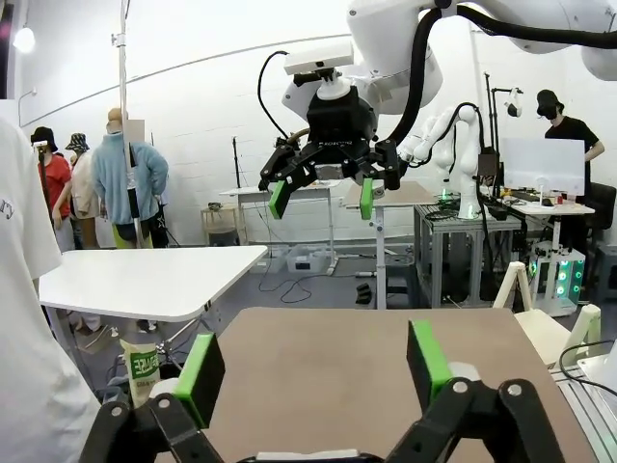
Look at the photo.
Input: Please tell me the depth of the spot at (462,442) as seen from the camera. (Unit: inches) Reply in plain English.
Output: Looking through the camera, the spot at (462,442) is about 14.0 in away.
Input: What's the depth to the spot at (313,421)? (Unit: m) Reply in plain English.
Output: The camera sees the spot at (313,421) at a depth of 0.429 m.
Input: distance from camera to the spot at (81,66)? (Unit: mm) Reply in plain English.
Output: Along the camera's viewing axis, the spot at (81,66) is 4134 mm out.
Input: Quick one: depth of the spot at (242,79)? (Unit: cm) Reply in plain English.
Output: The spot at (242,79) sits 395.7 cm from the camera.
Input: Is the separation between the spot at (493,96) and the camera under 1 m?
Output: nope
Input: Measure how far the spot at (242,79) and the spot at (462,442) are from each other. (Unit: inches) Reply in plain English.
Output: From the spot at (242,79) to the spot at (462,442) it is 171.5 in.
